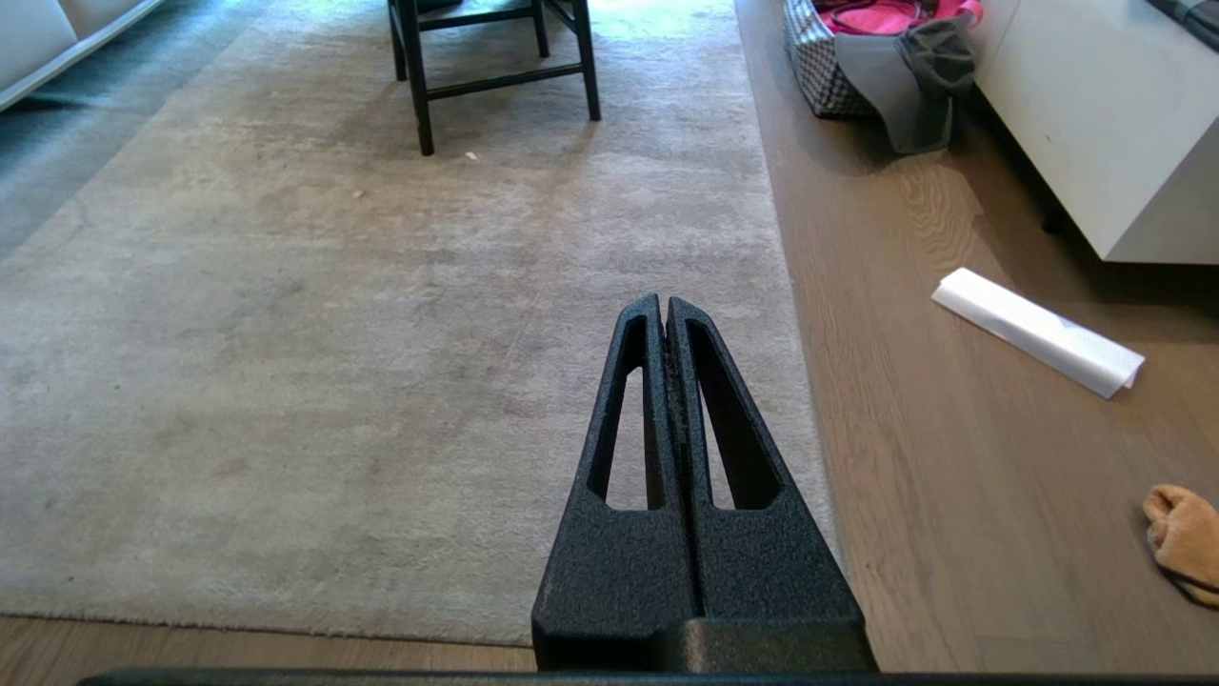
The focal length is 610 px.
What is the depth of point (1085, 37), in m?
1.024
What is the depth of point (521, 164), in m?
1.330
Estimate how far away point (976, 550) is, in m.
0.777
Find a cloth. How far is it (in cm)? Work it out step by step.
Pixel: (1185, 537)
Opposite edges: (1180, 486), (1180, 587)
Size in the image = 587 − 486 = 101 px
True size ≈ 12.3 cm
Depth = focal length × true size / size in the image = 610 × 12.3 / 101 = 74.3 cm
